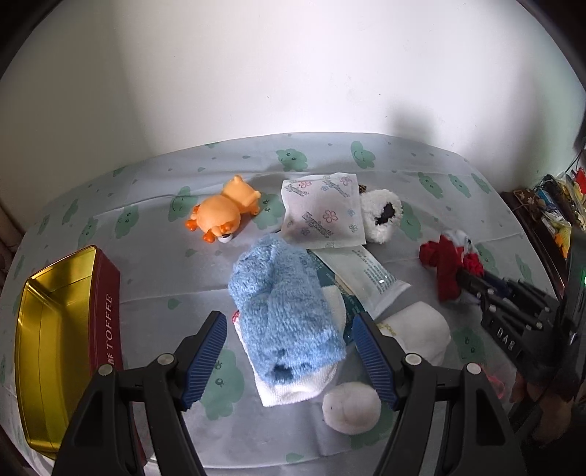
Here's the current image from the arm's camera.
If the image were mirrored left-to-right, which side would the white plush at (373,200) be on relative to the orange toy, left or right? Return JSON.

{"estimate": "left"}

To shift a digital zoom from framing the white plush to framing the orange toy, which horizontal direction must the view pan in the image, left or right? Return JSON.

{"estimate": "left"}

